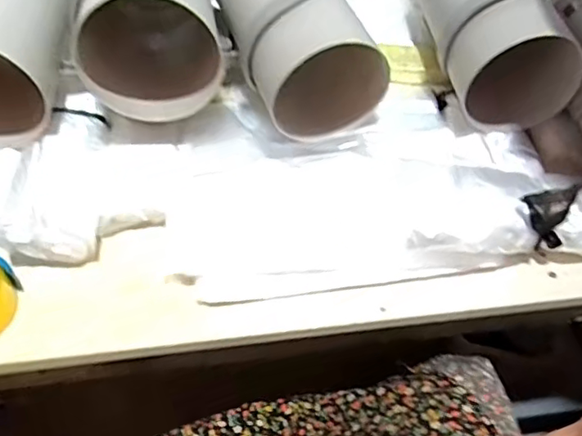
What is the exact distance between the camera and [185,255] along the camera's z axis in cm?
68.4

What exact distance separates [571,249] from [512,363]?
0.563 m

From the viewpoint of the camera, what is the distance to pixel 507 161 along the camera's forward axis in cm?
73.1

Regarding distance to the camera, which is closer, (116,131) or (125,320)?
(125,320)

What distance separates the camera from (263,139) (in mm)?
726

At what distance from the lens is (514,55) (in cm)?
66.4

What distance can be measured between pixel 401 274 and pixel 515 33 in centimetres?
31.1

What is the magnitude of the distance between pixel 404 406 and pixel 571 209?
31.3cm

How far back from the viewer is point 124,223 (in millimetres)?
695

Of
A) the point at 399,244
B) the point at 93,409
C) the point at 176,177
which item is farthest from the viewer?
the point at 93,409

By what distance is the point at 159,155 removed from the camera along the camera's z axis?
73.9 cm

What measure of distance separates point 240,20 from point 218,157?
17.8 cm

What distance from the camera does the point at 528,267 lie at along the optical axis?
69.8 centimetres

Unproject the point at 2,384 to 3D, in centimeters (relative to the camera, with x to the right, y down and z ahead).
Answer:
(-32.2, 18.9, 64.9)

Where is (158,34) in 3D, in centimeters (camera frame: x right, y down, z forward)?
(-17.5, -24.4, 80.2)

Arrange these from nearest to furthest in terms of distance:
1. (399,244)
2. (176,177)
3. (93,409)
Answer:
(399,244), (176,177), (93,409)

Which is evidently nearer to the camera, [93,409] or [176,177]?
[176,177]

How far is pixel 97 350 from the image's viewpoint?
0.630m

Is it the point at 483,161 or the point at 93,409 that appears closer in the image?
the point at 483,161

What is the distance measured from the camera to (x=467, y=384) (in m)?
0.585

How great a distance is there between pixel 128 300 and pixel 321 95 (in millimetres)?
344

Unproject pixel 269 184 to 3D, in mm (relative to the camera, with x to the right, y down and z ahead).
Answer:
(-23, -39, 686)

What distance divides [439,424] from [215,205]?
1.178 ft
